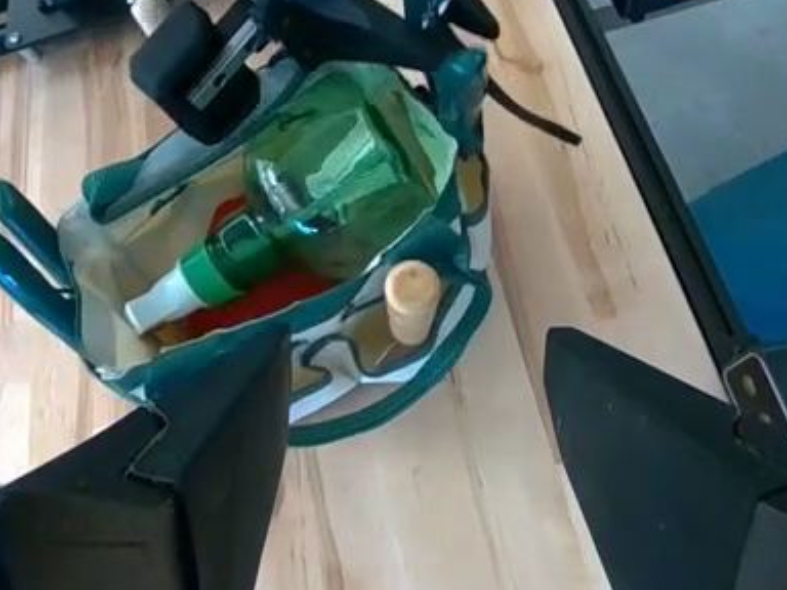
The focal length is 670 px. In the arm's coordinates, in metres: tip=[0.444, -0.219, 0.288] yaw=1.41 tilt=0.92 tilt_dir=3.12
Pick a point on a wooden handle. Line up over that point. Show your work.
Wooden handle: at (410, 291)
Going straight down, the gripper lands at: (477, 565)
Offset right in the image ≈ -0.012 m
Offset up in the image ≈ 0.076 m
Image right, in the arm's axes = (cos(yaw), sin(yaw)) = (cos(1.41), sin(1.41)) = (0.160, 0.987)
Image up, in the arm's axes = (-sin(yaw), cos(yaw)) = (-0.987, 0.160)
Move = offset right * image right + offset up * image up = -0.012 * (0.160, 0.987) + 0.076 * (-0.987, 0.160) = (-0.077, 0.000) m
Goal = tip + move = (0.444, -0.219) + (-0.077, 0.000) = (0.367, -0.219) m
Distance to move = sqrt((-0.077)^2 + 0.000^2) = 0.077 m
Already lined up (within 0.02 m)? 0.077 >= 0.02, so no
